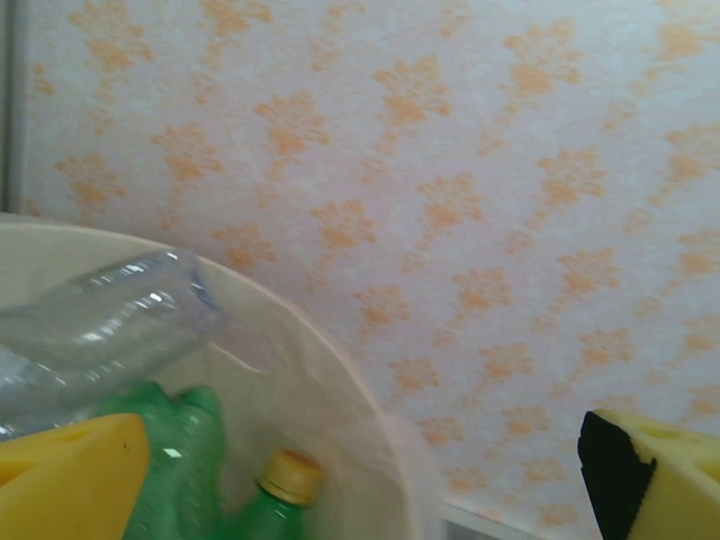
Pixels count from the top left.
Input: Take the bin at 311,404 as the reference point: in the frame, is the green bottle at 273,516 up or down from it?
Output: down
Input: With the gripper held still, would the bin at 311,404 need to move right to line up with it? Yes or no?
Output: yes
Input: To narrow the gripper's gap from the green bottle at 273,516, is a move to the left or to the right needed?
Output: left
